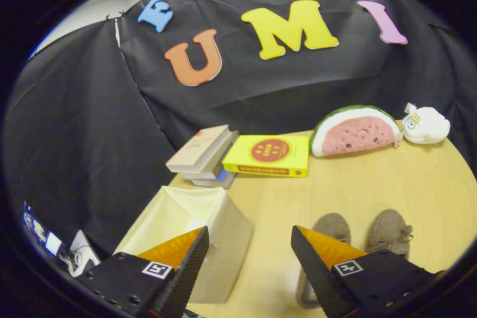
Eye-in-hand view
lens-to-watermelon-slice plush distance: 42 cm
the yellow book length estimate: 25 cm
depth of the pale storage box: 39 cm
